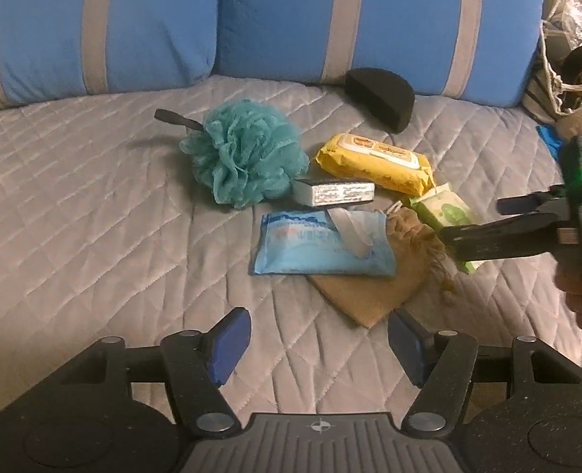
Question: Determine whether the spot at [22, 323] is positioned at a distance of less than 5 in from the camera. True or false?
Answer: False

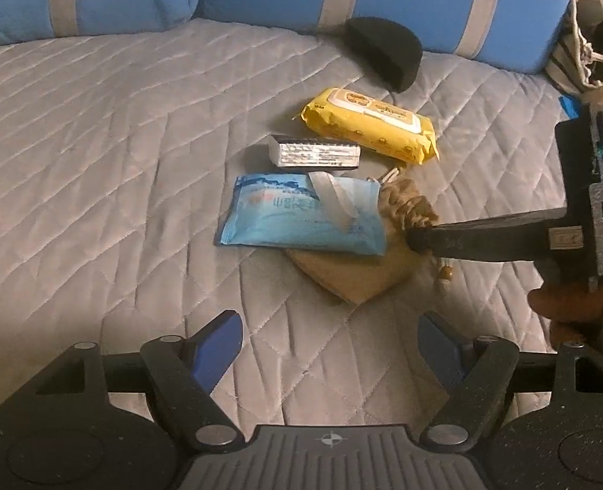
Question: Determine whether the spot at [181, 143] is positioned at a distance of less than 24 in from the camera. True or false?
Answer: True

